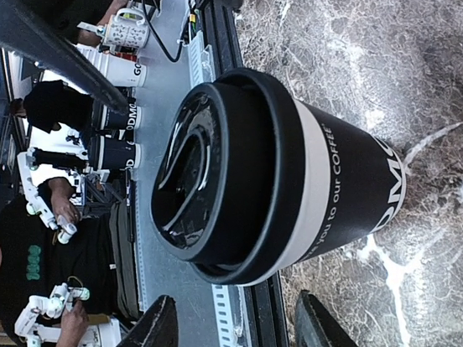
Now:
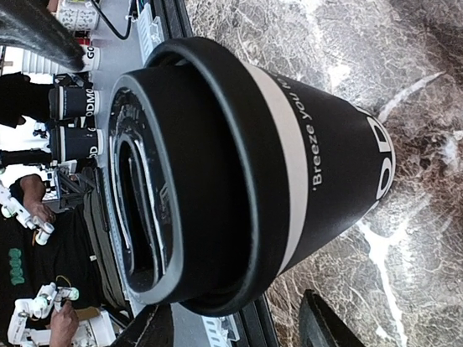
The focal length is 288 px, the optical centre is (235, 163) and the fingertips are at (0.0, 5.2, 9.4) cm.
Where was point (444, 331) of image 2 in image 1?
out of view
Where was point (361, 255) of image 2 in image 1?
[378, 281]
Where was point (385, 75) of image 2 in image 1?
[414, 122]
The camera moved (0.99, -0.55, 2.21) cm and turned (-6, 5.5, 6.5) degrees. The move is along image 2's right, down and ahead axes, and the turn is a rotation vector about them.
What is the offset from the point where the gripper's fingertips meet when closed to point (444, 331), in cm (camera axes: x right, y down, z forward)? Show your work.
In image 1: out of view, so can't triangulate
Estimated depth ≈ 10.8 cm
Right of the camera ≈ 11.3 cm
Down from the camera ≈ 9.1 cm
From the fingertips = (right, down, depth) − fingertips = (11.3, 9.1, 10.8) − (0.0, 5.2, 9.4) = (11.3, 3.9, 1.4) cm
Is that point where the fingertips would close? no
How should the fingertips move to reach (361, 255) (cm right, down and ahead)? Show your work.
In image 1: (378, 281)
Lens distortion: too large to triangulate
Estimated depth ≈ 15.4 cm
Right of the camera ≈ 7.5 cm
Down from the camera ≈ 5.5 cm
From the fingertips = (right, down, depth) − fingertips = (7.5, 5.5, 15.4) − (0.0, 5.2, 9.4) = (7.5, 0.3, 6.0) cm
Is that point where the fingertips would close? no
